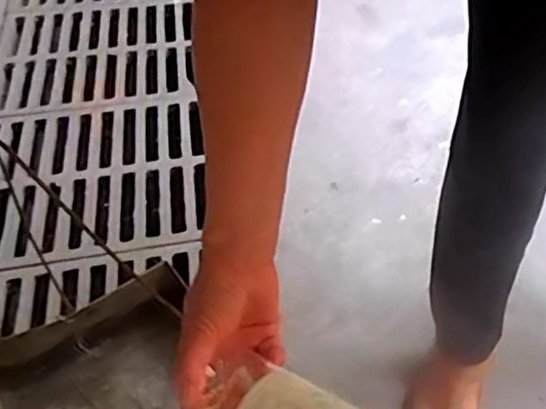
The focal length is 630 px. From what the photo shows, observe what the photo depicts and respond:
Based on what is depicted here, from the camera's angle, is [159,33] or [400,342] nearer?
[400,342]

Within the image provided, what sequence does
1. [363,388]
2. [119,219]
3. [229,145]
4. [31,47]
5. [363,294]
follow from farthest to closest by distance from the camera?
[31,47]
[119,219]
[363,294]
[363,388]
[229,145]

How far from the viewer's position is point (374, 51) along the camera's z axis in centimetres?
144.0

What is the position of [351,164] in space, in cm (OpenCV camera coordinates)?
(15.0, -7.4, 118.3)

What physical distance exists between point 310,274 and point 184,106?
1.656ft

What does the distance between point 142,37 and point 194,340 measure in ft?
4.01

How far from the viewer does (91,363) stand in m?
0.93

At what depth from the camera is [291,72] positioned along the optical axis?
1.389ft

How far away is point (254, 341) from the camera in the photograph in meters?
0.49

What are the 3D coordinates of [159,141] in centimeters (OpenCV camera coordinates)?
(-21.4, -12.0, 126.6)

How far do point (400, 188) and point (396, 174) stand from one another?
37 millimetres

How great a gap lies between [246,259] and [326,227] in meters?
0.64

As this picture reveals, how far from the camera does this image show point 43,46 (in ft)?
4.97

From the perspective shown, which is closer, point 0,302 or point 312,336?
point 312,336

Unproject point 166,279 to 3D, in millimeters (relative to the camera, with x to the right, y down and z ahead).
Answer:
(-148, 108, 927)

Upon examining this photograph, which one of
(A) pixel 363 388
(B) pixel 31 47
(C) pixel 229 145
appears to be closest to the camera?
(C) pixel 229 145

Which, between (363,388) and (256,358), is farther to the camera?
(363,388)

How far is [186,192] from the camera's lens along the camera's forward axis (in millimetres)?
1170

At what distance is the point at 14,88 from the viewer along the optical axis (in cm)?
142.3

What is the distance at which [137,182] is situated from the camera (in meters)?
1.20

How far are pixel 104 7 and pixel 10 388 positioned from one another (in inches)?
40.05

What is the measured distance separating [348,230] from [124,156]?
456 mm

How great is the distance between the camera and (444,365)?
858mm
